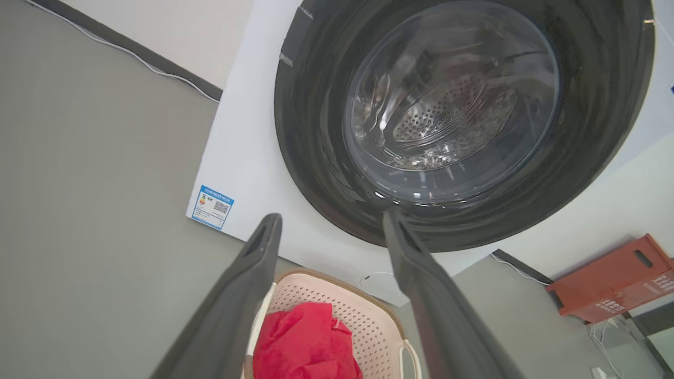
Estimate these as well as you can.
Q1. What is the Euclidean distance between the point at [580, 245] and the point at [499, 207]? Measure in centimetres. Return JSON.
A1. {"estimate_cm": 127.0}

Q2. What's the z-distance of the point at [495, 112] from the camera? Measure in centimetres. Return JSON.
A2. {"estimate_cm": 43.1}

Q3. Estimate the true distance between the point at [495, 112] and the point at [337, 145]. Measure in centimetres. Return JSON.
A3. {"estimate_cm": 27.2}

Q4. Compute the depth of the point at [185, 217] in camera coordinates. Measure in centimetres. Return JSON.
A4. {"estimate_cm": 65.0}

